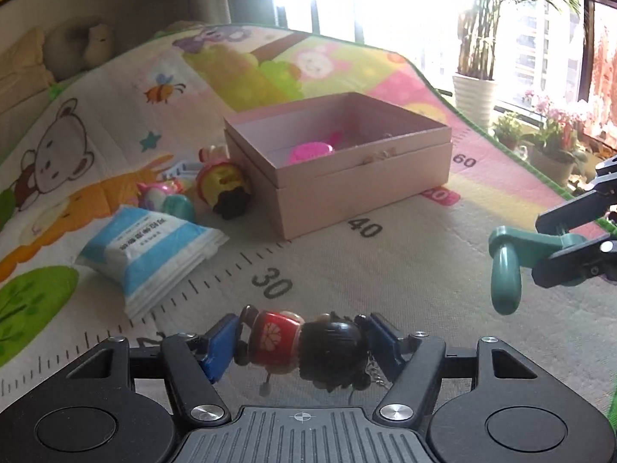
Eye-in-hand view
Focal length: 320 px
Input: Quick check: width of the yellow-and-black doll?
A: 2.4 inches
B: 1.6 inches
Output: A
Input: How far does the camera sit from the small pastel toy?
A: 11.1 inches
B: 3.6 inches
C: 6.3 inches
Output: A
